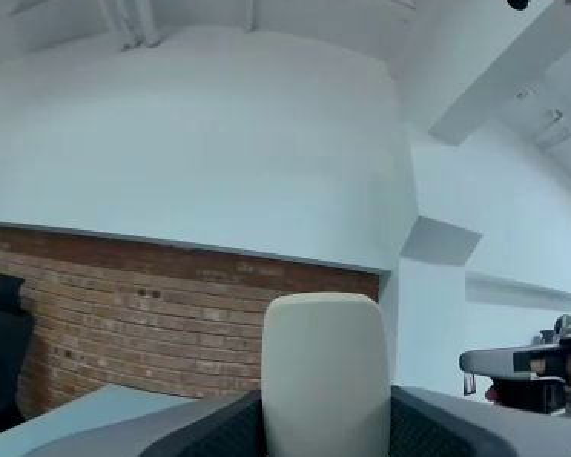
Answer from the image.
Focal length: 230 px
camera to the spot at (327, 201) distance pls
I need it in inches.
42 inches
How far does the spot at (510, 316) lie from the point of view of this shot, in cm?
111 centimetres
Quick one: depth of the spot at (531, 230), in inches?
47 inches
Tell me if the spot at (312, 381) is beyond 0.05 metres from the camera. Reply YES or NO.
YES
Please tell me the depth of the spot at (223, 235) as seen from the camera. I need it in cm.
97 centimetres
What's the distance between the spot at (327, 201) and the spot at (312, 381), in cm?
104 centimetres
